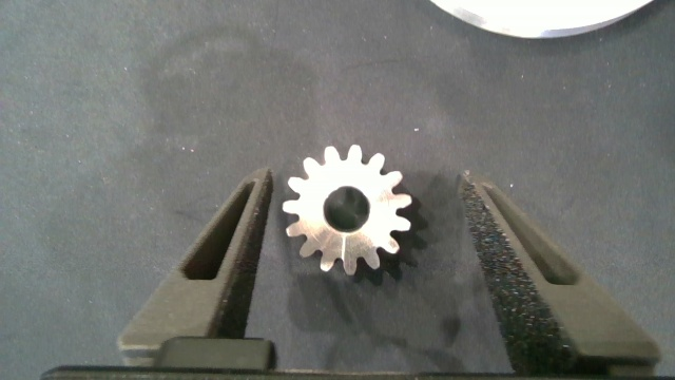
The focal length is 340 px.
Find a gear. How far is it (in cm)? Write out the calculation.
Position in the image: (345, 184)
Endpoints: (283, 207), (395, 211)
Apparent span = √((395 - 283)² + (211 - 207)²) = 112 px
Real span ≈ 3.8 cm
Distance = focal length × real span / apparent span = 340 × 3.8 / 112 = 11.5 cm
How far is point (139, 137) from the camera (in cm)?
13.9
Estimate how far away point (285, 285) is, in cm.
13.5
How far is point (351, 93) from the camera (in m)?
0.137
